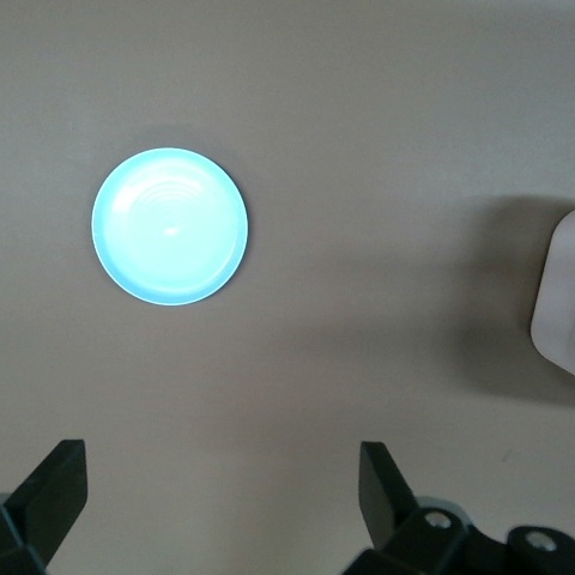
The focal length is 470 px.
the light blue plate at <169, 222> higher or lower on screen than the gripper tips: higher
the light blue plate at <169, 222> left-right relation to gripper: left
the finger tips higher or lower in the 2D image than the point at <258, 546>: higher
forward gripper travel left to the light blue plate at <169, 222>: 41.0 cm
